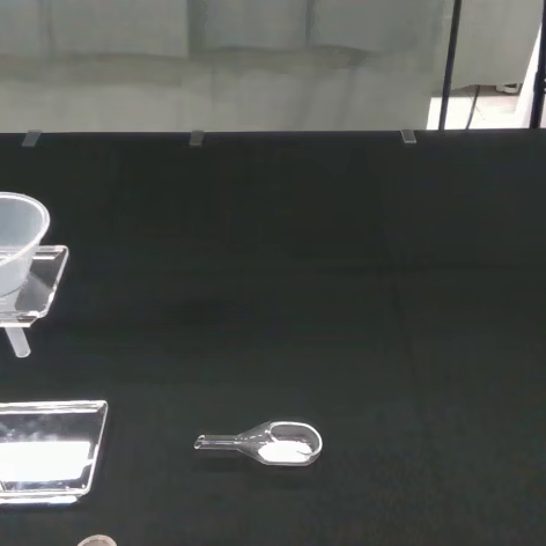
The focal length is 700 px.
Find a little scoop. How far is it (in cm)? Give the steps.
Position in the image: (283, 444)
Endpoints: (194, 443), (322, 443)
Apparent span = 322 - 194 = 128 px
Physical span ≈ 10.8 cm
Distance from the camera = focal length * physical span / apparent span = 700 * 10.8 / 128 = 59.1 cm
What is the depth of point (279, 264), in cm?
80.3
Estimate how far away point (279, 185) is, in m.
0.936
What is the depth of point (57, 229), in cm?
84.8
